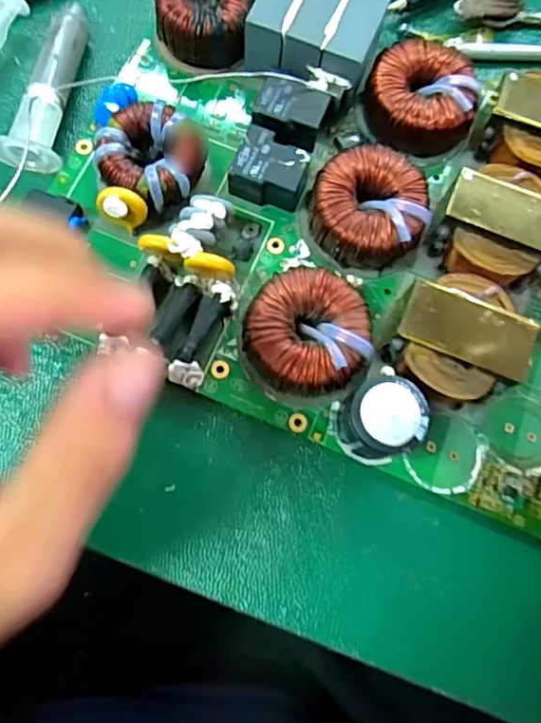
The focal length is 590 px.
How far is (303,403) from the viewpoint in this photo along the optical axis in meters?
0.249

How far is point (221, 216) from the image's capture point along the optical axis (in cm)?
24.0

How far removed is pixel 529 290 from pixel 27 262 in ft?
0.723

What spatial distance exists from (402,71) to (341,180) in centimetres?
6.5

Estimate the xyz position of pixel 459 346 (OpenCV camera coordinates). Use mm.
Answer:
(71, -6, 222)

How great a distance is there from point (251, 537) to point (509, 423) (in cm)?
11.7

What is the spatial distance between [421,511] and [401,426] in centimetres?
4.6

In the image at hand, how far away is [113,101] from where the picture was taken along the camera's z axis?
0.269m

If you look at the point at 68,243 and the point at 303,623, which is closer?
the point at 68,243

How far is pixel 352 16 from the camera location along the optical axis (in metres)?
0.257

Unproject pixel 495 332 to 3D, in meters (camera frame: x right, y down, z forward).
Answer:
(0.085, -0.011, 0.224)

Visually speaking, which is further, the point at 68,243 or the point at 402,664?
the point at 402,664

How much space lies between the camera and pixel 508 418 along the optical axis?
0.827ft

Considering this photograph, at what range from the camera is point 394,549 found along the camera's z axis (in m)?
0.243

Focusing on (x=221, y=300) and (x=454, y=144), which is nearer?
(x=221, y=300)

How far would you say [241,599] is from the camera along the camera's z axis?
0.238 metres

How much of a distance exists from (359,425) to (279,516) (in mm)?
54

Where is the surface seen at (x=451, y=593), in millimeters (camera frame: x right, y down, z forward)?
(71, 90, 240)

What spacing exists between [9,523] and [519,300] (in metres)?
0.222

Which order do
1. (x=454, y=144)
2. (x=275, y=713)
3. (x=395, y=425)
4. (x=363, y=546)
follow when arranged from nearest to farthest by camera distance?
1. (x=395, y=425)
2. (x=363, y=546)
3. (x=454, y=144)
4. (x=275, y=713)

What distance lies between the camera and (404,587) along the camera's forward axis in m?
0.241

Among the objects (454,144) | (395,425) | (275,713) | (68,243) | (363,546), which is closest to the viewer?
(68,243)

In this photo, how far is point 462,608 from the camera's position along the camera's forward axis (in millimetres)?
239
